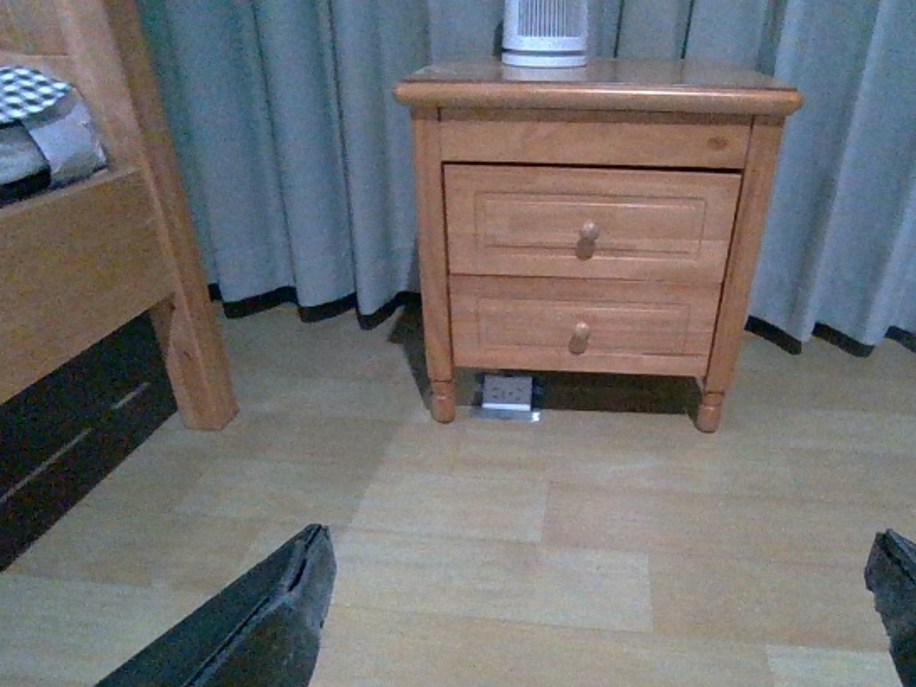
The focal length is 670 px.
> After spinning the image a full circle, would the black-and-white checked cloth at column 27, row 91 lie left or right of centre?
Left.
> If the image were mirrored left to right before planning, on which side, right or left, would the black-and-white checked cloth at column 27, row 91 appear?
Right.
